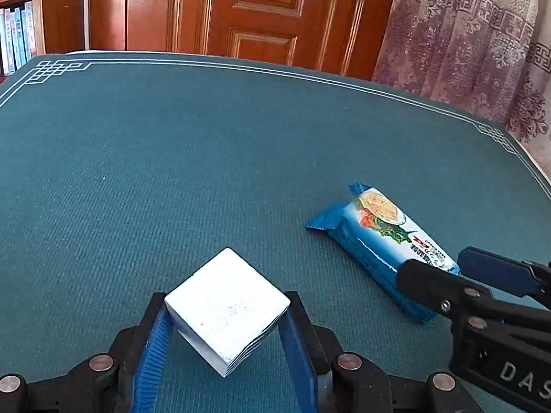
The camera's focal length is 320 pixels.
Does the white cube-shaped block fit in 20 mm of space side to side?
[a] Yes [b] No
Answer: [b]
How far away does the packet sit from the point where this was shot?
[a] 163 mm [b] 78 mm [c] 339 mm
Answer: [a]
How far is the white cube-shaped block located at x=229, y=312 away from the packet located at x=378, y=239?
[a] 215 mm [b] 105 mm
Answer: [b]
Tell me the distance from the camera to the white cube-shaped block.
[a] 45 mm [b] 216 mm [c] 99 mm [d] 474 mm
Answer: [c]
